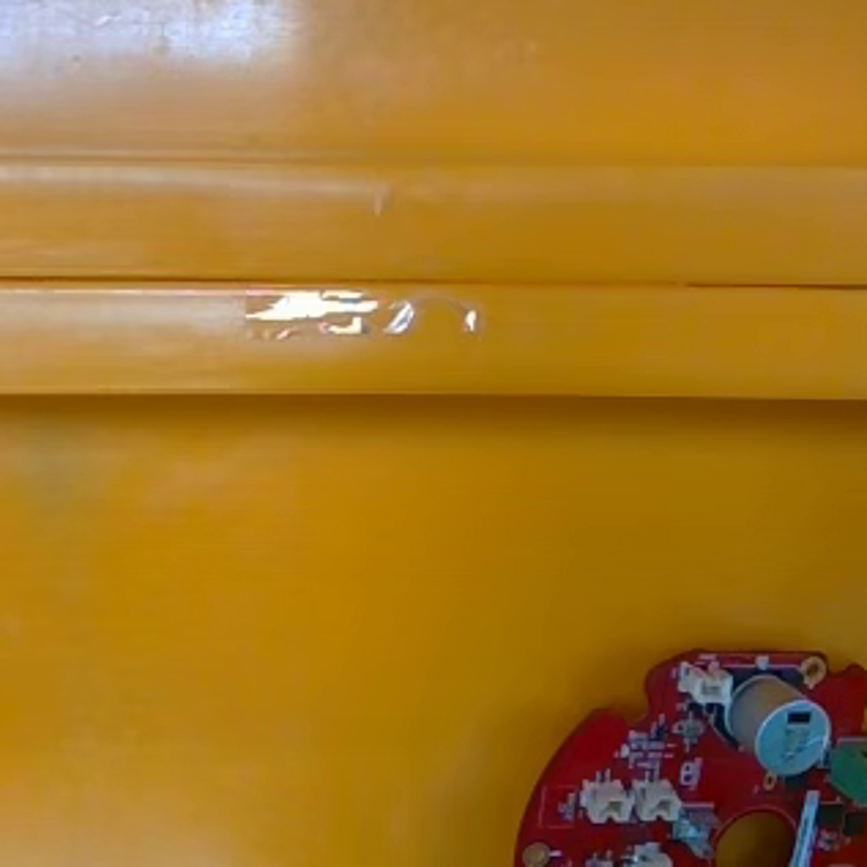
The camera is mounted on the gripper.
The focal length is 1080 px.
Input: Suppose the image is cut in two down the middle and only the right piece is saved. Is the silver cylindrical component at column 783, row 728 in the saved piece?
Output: yes
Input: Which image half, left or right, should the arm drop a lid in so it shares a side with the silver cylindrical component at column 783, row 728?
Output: right
